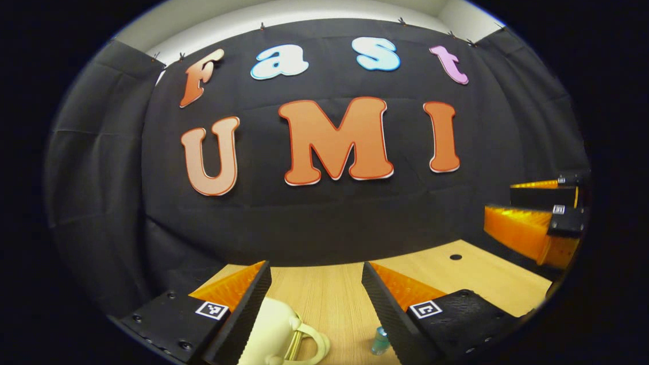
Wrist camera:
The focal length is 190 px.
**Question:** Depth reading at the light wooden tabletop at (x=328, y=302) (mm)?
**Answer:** 469 millimeters

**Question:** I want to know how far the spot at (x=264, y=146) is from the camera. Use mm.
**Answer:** 616 millimeters

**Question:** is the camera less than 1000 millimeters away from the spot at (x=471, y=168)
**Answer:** yep

